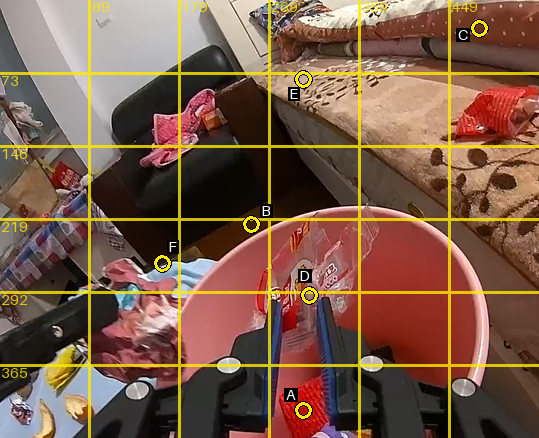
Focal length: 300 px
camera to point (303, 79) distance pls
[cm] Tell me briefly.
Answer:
From where the picture was taken, point (303, 79) is about 88.2 centimeters away.
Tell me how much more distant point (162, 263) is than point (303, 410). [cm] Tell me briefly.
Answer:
The front-to-back separation from point (303, 410) back to point (162, 263) is 119.5 centimeters.
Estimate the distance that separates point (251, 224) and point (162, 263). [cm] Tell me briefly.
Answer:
Point (251, 224) and point (162, 263) sit about 53.1 centimeters from each other.
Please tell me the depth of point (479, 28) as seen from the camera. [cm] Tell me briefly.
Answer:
The estimated depth of point (479, 28) from the camera is 29.8 centimeters.
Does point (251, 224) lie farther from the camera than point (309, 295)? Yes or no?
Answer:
Yes
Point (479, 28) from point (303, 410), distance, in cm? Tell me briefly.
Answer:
A string stretched from point (479, 28) to point (303, 410) would measure 56.1 centimeters.
